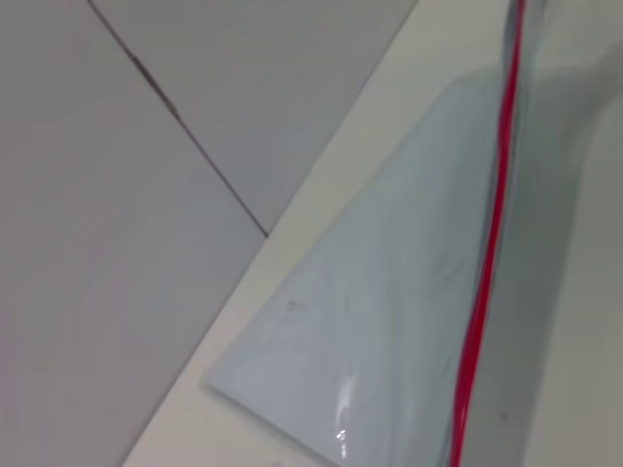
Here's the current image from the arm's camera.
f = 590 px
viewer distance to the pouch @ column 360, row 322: 16.3in
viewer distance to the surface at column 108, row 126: 14.8in
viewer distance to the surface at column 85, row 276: 14.7in
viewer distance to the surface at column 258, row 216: 18.8in
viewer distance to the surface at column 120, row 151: 15.1in
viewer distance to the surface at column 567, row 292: 14.6in
